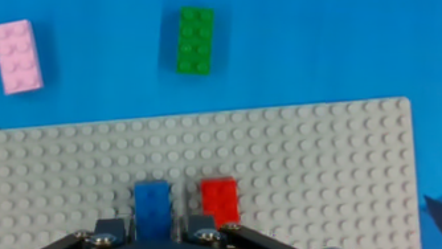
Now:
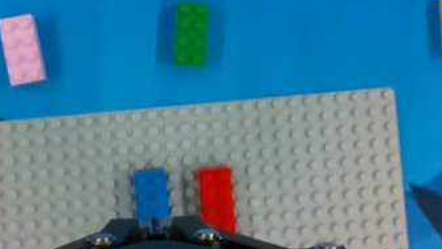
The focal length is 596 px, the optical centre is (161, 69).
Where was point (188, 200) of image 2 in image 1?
[191, 212]
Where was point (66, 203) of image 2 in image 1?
[64, 215]
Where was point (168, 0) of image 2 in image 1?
[171, 4]
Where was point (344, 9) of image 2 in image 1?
[357, 14]
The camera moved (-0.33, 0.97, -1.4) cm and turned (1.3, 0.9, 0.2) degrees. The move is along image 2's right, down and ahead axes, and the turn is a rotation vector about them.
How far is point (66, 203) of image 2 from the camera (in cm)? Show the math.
Match in image 1: (64, 215)
Lens distortion: small
With the camera's turn undone = (64, 215) rotated by (-1.3, -0.9, -0.2) degrees = (54, 230)
Shift in y = 230 - 203 = 27 px
Pixels from centre = 230 - 69 = 161 px
Depth = (focal length * move down - pixels from centre * move ahead) / shift = (596 * 0.97 - 161 * (-1.4)) / 27 = (578.12 - (-225.4)) / 27 = 803.52 / 27 = 29.8 cm
